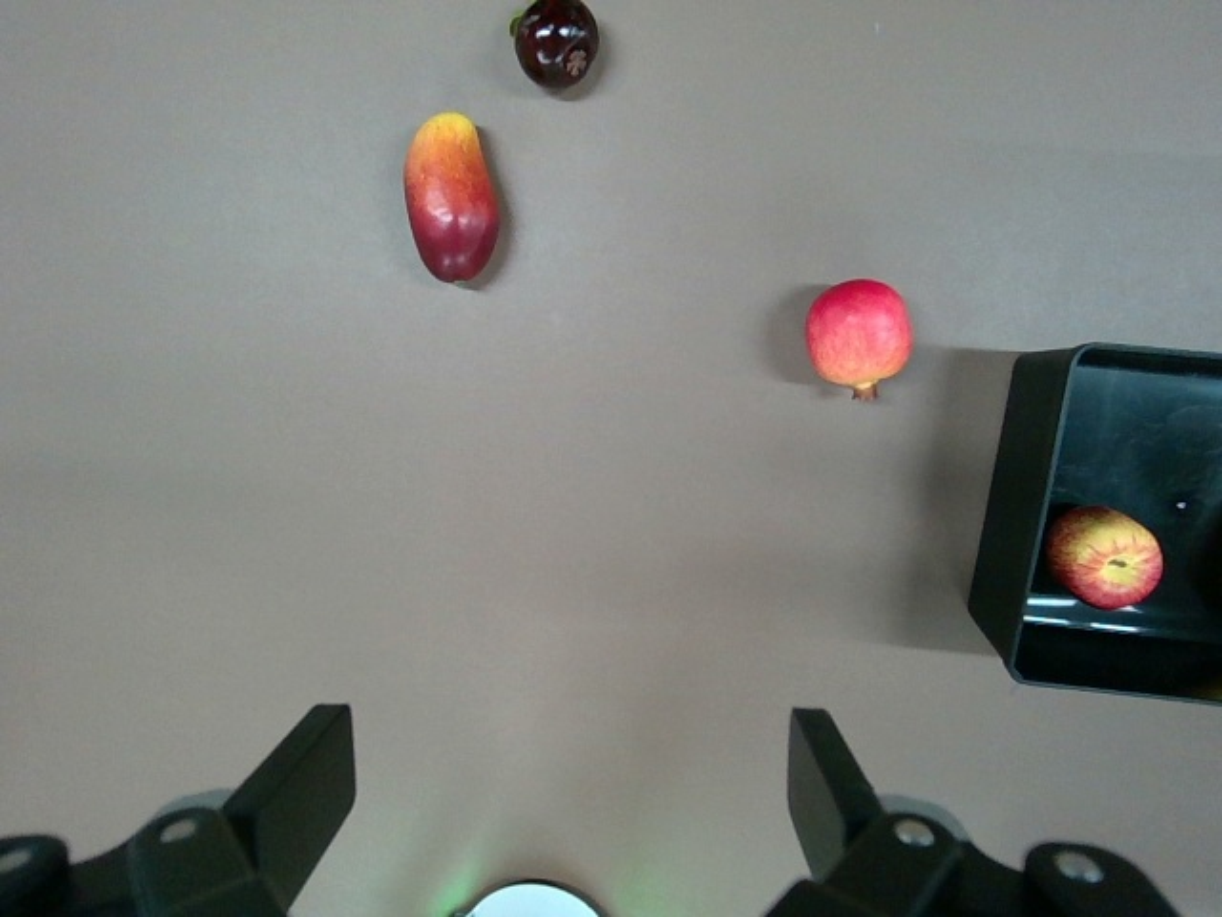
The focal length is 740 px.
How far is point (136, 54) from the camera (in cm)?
58.3
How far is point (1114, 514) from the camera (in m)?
0.550
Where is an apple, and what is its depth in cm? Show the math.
Pixel: (1106, 554)
Edges: (1074, 595), (1131, 519)
Apparent size = √((1131 − 1074)² + (595 − 519)²) = 95 px
True size ≈ 6.9 cm
Distance = focal length × true size / apparent size = 740 × 6.9 / 95 = 53.7 cm
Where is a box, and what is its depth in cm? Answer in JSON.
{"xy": [1012, 518], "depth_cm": 55.1}
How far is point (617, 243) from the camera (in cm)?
58.4
